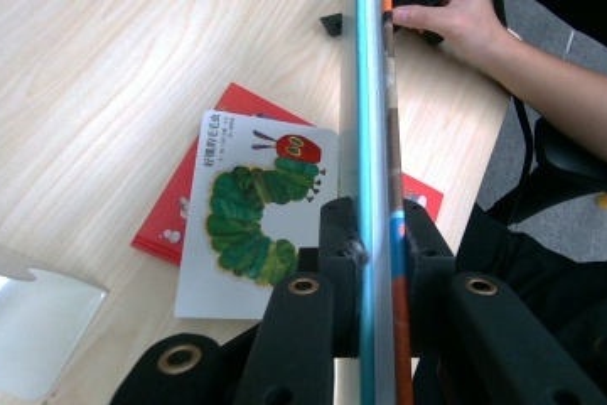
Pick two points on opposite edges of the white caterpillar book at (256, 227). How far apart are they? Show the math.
Real size: about 18.1 cm
Edges: (241, 318), (276, 120)
Size in pixels = sqrt((276 - 241)^2 + (318 - 120)^2) = 201 px
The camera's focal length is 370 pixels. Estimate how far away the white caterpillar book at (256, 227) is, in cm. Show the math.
Distance = focal length * real size / size in pixels = 370 * 18.1 / 201 = 33.3 cm
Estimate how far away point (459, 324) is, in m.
0.068
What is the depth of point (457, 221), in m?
0.401
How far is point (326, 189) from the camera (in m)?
0.343
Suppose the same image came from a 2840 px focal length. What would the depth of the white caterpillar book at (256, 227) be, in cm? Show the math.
Distance = focal length * real size / size in pixels = 2840 * 18.1 / 201 = 255.7 cm
